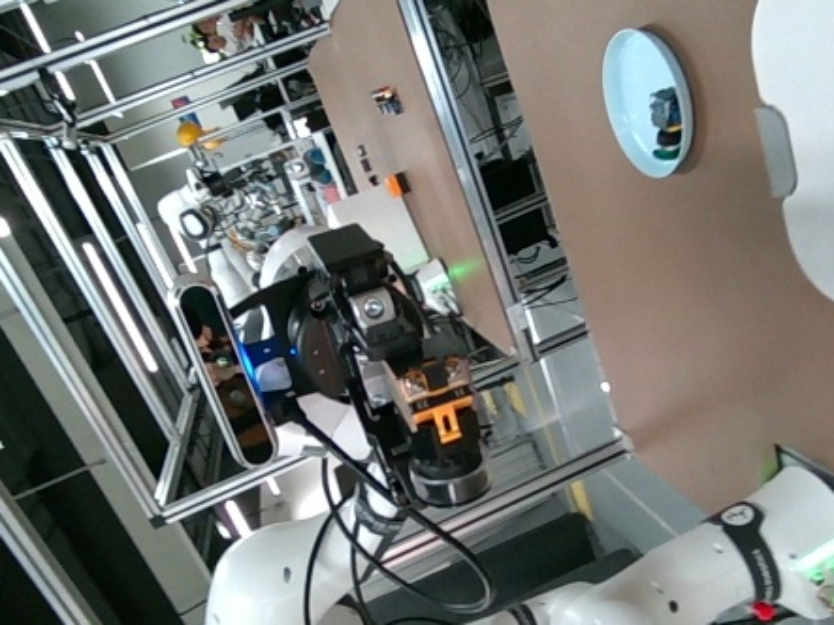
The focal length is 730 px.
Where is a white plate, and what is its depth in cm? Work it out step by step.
Position in the image: (639, 63)
Endpoints: (628, 31), (669, 174)
Size in the image = √((669 - 628)² + (174 - 31)²) = 149 px
Physical size ≈ 18.0 cm
Distance = focal length · physical size / size in the image = 730 · 18.0 / 149 = 88.2 cm
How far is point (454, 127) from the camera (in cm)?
194.4
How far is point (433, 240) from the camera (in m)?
2.695
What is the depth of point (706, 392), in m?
1.116
